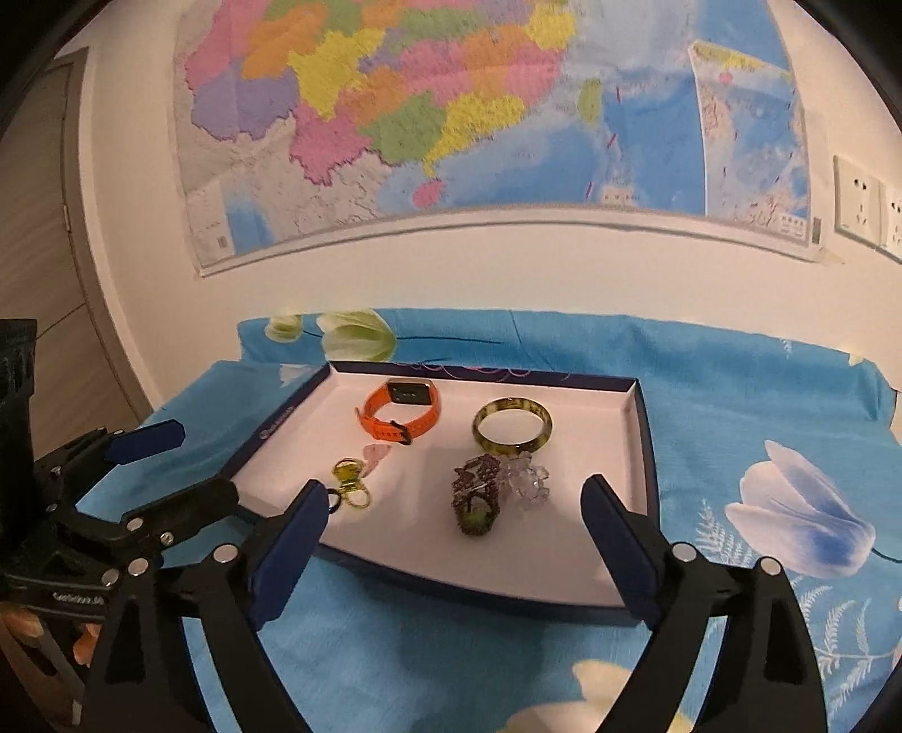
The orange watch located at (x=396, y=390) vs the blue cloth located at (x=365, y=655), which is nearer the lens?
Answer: The blue cloth
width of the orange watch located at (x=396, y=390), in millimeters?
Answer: 68 mm
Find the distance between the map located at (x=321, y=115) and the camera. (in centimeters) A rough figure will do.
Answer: 29 cm
